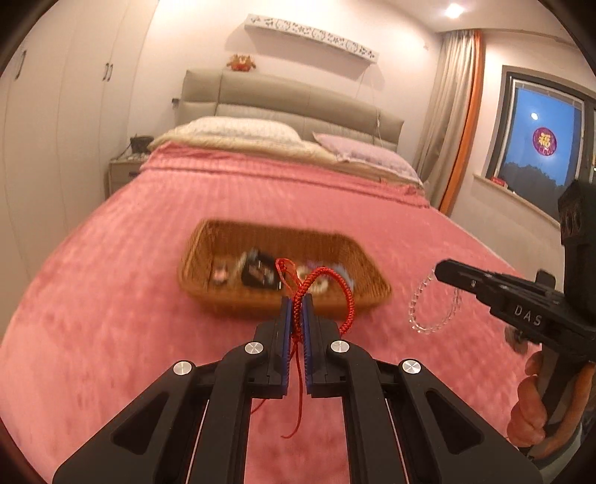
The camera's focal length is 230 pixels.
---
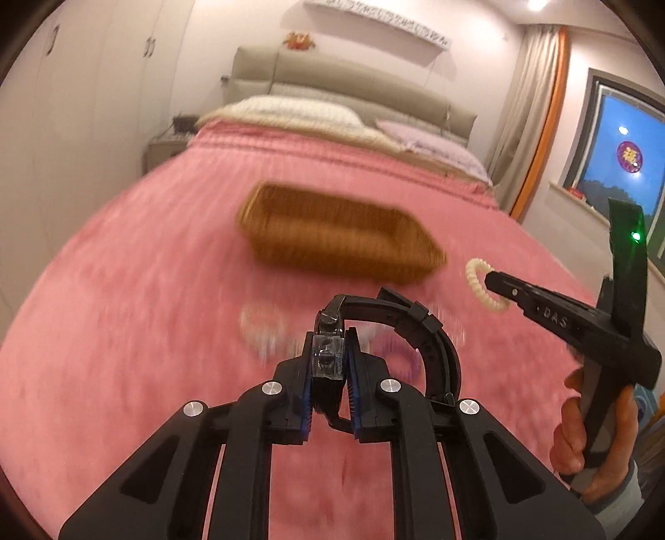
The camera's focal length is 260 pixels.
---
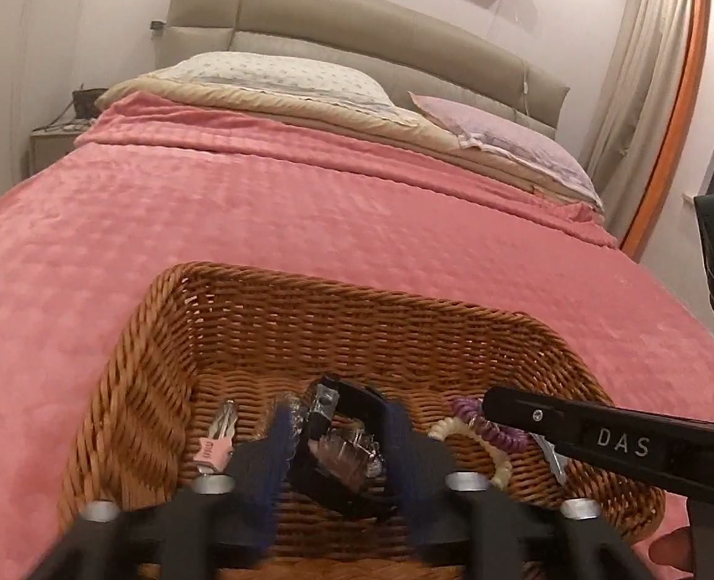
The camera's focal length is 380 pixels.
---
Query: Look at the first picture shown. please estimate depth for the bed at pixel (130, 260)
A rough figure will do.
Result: About 31 centimeters.
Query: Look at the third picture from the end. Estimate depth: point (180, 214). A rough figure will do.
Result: About 49 centimeters.
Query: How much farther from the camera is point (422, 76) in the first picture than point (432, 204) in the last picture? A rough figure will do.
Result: 95 centimeters.
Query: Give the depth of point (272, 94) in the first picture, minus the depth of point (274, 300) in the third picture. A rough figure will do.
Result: 118 centimeters.
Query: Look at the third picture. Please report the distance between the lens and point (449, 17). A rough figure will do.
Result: About 147 centimeters.
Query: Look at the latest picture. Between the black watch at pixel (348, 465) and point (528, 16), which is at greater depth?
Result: Point (528, 16).
